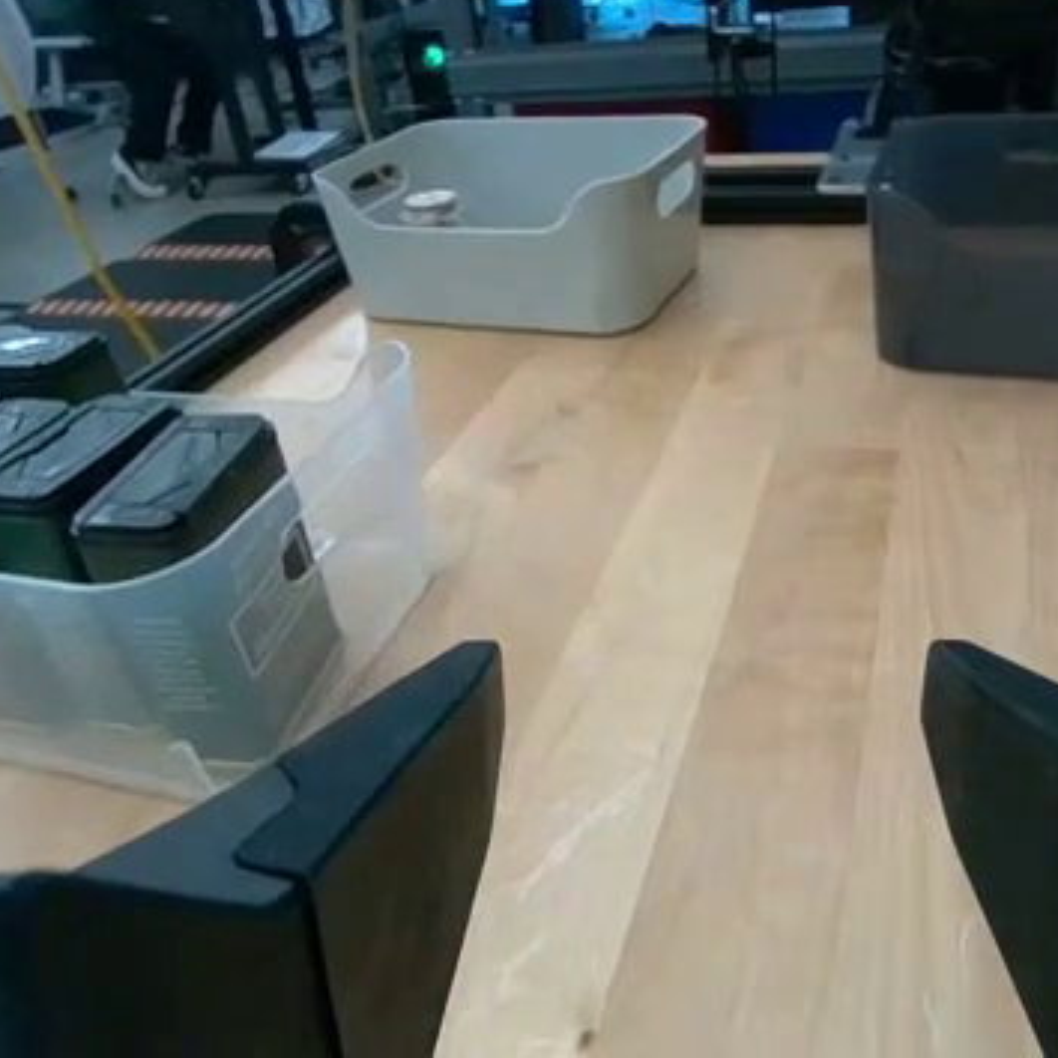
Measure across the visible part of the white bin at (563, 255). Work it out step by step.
True span ≈ 19.9 cm
Opposite edges: (333, 225), (697, 225)
Apparent span = 697 - 333 = 364 px
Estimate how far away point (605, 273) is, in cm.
48.5
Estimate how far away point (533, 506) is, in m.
0.380
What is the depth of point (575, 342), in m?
0.506
